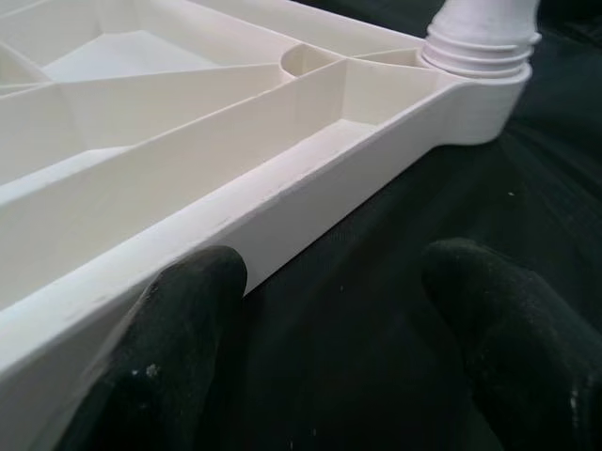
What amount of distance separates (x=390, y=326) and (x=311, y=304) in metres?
0.025

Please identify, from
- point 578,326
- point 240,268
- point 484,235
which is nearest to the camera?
point 578,326

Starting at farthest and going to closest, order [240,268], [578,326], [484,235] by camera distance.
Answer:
[484,235]
[240,268]
[578,326]

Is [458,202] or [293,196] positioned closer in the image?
[293,196]

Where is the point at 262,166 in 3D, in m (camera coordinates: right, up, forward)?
(-0.017, 0.023, 0.164)

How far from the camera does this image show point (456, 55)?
17.0 centimetres

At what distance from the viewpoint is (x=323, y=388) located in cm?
10.1

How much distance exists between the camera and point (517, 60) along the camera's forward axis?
168mm

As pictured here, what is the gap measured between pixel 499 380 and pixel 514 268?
22 millimetres

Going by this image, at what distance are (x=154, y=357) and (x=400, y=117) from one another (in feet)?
0.357

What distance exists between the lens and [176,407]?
0.061 metres

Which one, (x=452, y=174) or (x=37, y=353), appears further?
(x=452, y=174)

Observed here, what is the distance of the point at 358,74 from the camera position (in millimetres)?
183

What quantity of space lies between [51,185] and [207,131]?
0.053m

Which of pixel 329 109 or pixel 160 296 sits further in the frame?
pixel 329 109

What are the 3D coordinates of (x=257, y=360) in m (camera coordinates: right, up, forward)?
(-0.012, -0.039, 0.106)

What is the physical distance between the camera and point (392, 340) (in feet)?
0.362

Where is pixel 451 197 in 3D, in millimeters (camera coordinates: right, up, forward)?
(66, 10, 166)

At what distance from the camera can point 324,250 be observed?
13.7cm

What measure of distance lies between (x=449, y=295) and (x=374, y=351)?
0.031 m

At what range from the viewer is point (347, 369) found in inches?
4.11

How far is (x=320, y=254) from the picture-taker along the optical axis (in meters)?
0.136

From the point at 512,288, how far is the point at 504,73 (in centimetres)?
13.7
